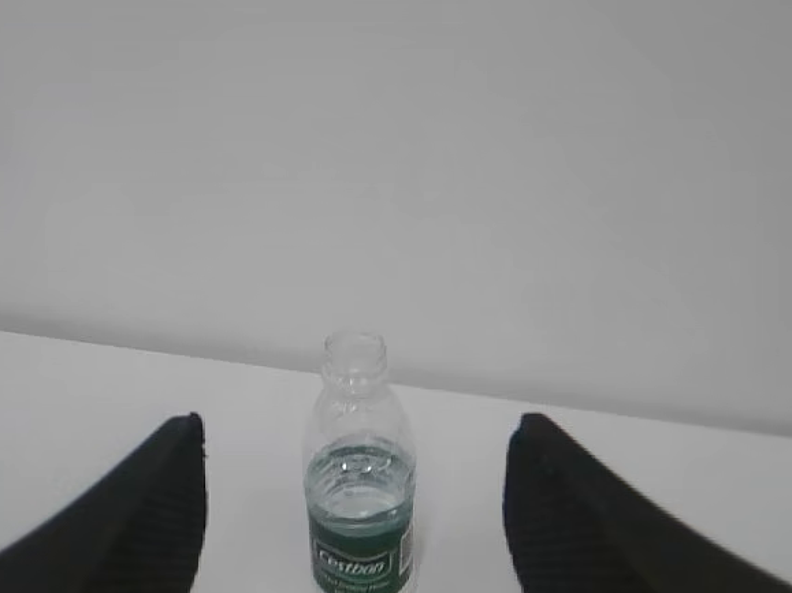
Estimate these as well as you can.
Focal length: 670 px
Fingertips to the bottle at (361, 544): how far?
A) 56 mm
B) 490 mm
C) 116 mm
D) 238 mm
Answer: D
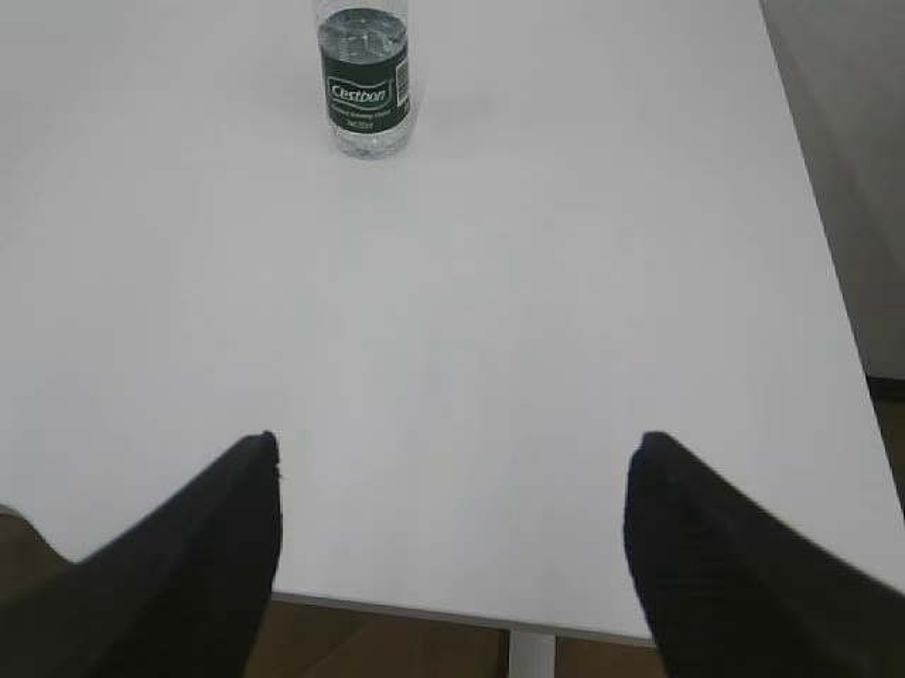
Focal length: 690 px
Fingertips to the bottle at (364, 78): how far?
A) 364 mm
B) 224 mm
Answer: A
